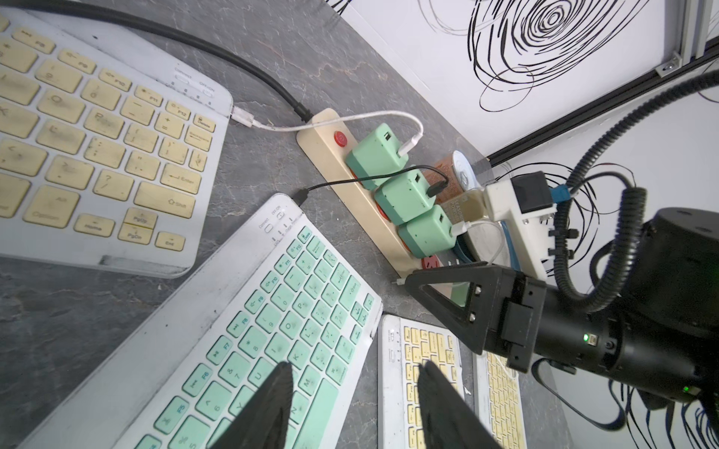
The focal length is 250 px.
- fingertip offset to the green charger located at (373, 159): 1.4 cm right, 3.7 cm up, 16.4 cm forward
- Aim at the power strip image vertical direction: up
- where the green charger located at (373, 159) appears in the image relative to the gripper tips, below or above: above
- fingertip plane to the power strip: 18.6 cm
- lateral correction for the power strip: 3.5 cm left
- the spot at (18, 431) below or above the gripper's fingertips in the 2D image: below
